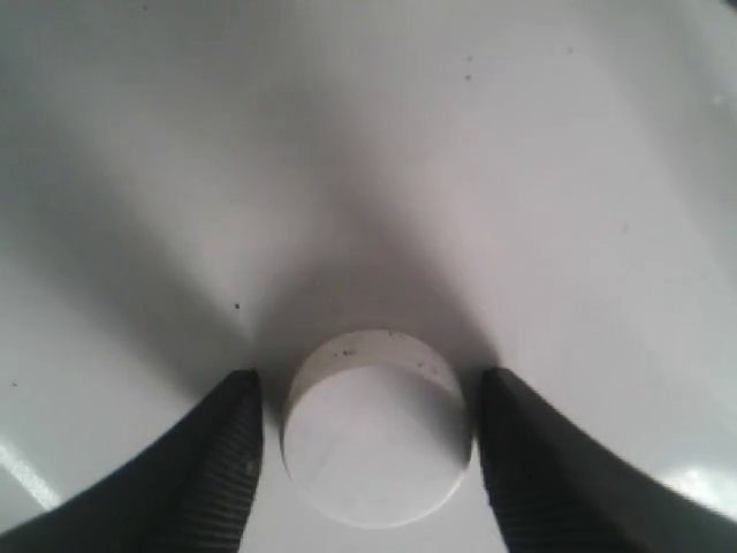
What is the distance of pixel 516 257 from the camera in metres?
0.114

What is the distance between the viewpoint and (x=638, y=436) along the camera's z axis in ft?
0.405

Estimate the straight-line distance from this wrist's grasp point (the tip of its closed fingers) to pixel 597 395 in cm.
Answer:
4.7

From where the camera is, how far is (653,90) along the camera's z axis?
106mm

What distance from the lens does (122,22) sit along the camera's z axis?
0.105 m

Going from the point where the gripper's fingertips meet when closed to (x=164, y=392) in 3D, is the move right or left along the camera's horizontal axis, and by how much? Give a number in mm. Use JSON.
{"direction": "left", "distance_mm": 45}

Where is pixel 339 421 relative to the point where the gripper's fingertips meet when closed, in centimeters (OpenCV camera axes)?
(-0.7, -0.2, -1.0)

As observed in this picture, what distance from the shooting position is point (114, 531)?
6.4 cm

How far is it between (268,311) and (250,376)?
0.014 m

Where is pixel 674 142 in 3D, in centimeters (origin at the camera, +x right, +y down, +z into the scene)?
(5.8, -2.1, 10.9)

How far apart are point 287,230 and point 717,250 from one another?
0.281ft

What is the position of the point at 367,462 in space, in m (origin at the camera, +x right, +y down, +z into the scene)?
(0.000, 0.041, 0.112)

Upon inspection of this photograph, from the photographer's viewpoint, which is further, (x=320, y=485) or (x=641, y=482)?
(x=320, y=485)

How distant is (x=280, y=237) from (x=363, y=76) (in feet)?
0.116

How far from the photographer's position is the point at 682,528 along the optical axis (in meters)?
0.065

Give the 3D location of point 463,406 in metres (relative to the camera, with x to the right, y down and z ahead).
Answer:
(0.019, 0.029, 0.110)

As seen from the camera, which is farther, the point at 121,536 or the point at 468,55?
the point at 468,55

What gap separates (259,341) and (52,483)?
0.194ft

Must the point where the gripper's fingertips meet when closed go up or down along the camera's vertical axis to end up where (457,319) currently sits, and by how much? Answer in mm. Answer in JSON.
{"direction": "up", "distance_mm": 20}

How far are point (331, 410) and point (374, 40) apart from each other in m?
0.070

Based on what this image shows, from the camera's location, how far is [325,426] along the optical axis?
11.0 cm

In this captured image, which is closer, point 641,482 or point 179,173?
point 641,482

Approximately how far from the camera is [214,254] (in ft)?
0.378

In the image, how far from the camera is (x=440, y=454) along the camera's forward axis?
0.364 feet
